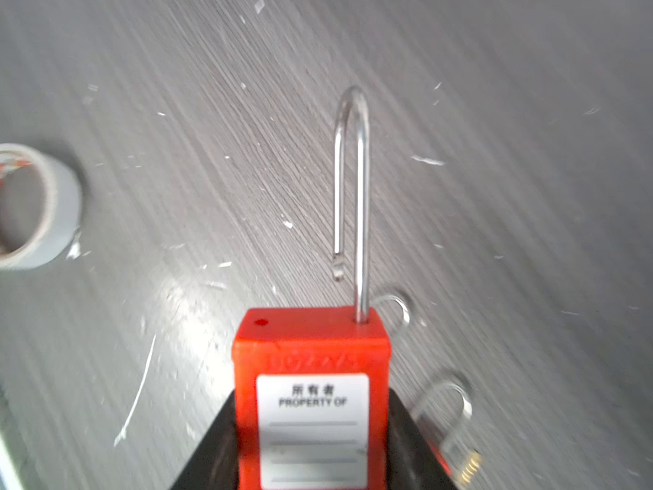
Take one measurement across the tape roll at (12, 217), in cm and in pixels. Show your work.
True size ≈ 9.2 cm
Opposite edges: (12, 143), (12, 268)
Size in pixels = 268 − 143 = 125 px
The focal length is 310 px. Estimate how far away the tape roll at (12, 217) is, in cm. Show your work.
Distance from the camera = focal length × true size ÷ size in pixels = 310 × 9.2 ÷ 125 = 22.8 cm
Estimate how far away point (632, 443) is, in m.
0.20
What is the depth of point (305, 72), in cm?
25.4
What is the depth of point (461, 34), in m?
0.25
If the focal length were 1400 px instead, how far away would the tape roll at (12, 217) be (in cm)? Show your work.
Distance from the camera = focal length × true size ÷ size in pixels = 1400 × 9.2 ÷ 125 = 103.0 cm
